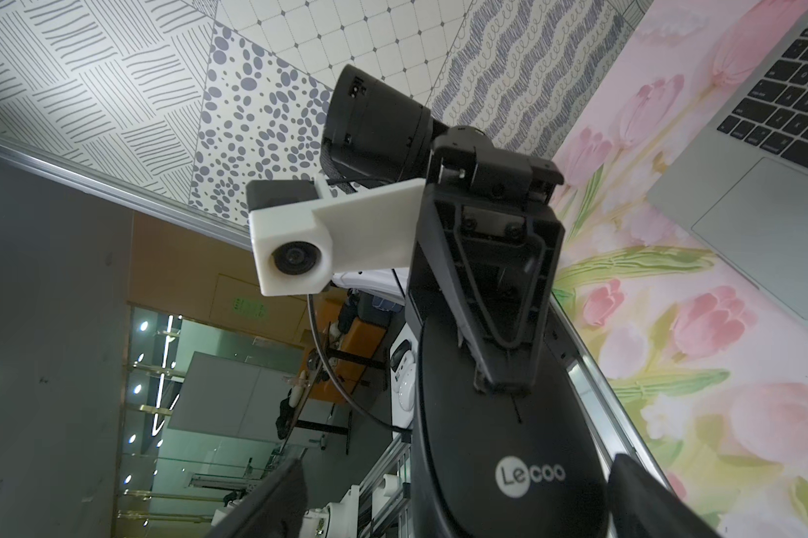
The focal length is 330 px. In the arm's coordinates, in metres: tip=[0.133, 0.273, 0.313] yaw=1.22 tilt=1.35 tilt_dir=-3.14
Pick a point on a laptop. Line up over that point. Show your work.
Laptop: at (796, 184)
Going straight down, the gripper lands at: (456, 475)
Error right in the picture ~ 0.112 m
Error up in the picture ~ 0.235 m
Picture right, in the arm's axes = (cos(yaw), sin(yaw)) = (cos(1.22), sin(1.22)) = (0.344, 0.939)
Picture up, in the arm's axes = (-sin(yaw), cos(yaw)) = (-0.939, 0.344)
Move = error right * picture right + error up * picture up = 0.112 * (0.344, 0.939) + 0.235 * (-0.939, 0.344) = (-0.182, 0.186) m
Goal = tip + move = (0.133, 0.273) + (-0.182, 0.186) = (-0.049, 0.459) m
Distance to move = sqrt((-0.182)**2 + 0.186**2) = 0.260 m
Lined up before moving (within 0.02 m)? 0.260 >= 0.02, so no
